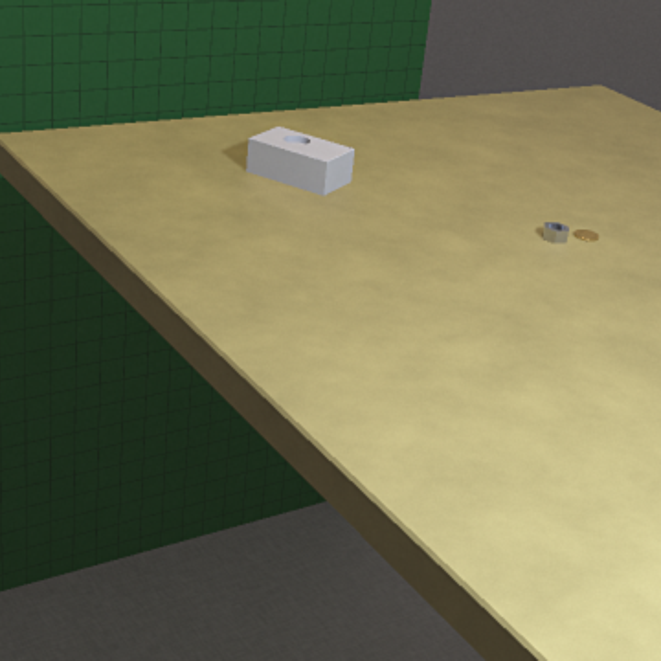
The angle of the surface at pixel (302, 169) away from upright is 0°.
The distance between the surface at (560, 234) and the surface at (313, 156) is 8.2 inches.
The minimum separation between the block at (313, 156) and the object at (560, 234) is 6.7 inches.
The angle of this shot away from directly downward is 63°.
